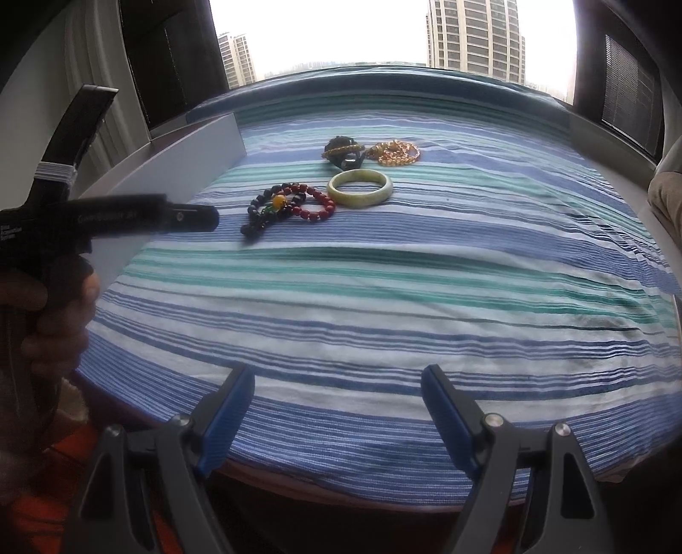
camera range to the spot at pixel x=270, y=474	12.1 centimeters
estimated depth of the spot at pixel x=272, y=236	26.0 centimeters
straight-line distance the spot at pixel x=448, y=243 to the spot at pixel x=270, y=474	23.1 centimeters
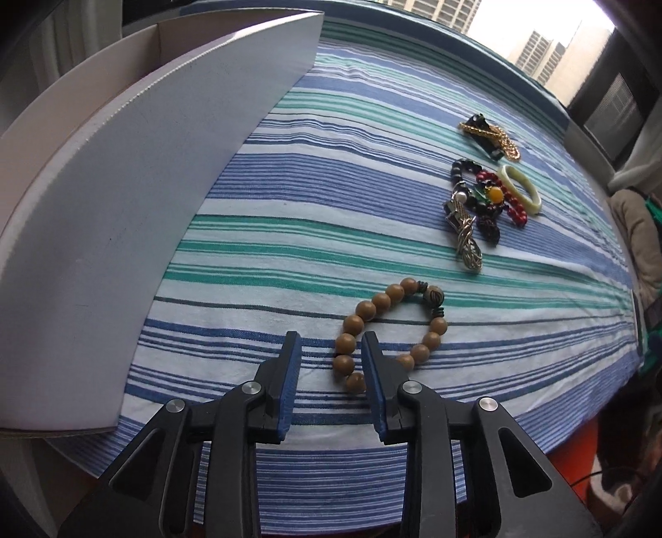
camera range to the spot at pixel x=366, y=78	31.0 centimeters
estimated depth of the spot at pixel x=140, y=239	10.0 centimeters
straight-line distance the spot at pixel x=370, y=250 to the spot at pixel x=112, y=221	14.8 centimeters
